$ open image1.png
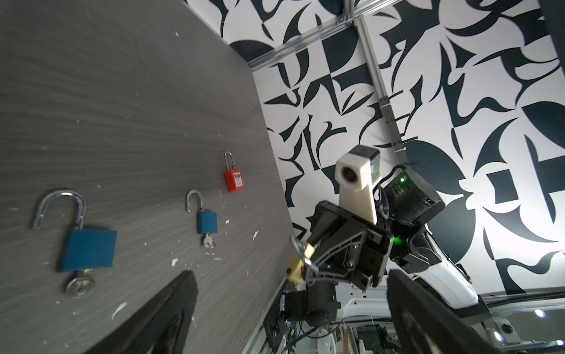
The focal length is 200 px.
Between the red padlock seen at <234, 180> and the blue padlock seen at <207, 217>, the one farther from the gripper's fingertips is the red padlock.
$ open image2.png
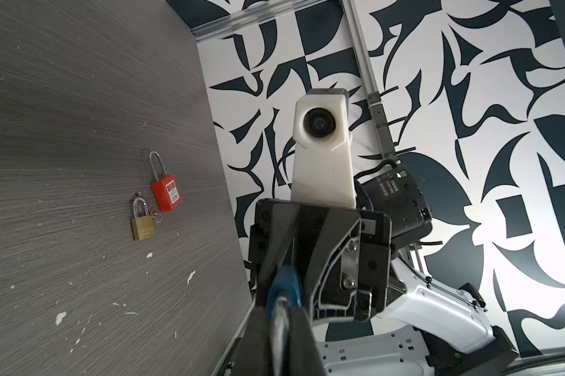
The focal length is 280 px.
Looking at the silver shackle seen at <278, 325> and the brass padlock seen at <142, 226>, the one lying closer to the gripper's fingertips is the silver shackle.
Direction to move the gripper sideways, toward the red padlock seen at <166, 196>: left.
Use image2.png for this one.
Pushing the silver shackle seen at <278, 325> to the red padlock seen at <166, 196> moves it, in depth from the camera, farther
